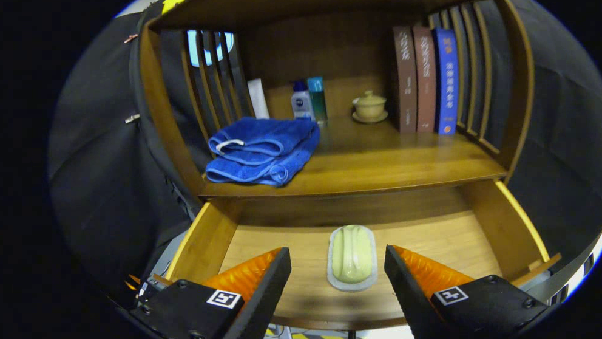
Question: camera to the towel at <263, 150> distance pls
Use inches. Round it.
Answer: Close to 12 in.

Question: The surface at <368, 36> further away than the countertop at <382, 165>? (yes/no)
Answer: Yes.

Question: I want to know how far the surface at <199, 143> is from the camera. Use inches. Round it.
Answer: 41 in.

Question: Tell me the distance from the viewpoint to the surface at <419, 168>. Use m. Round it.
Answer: The surface at <419, 168> sits about 0.26 m away.

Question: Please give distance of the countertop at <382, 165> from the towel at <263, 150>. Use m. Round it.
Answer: Best guess: 0.19 m.

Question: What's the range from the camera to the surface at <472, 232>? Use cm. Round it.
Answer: Its depth is about 23 cm.

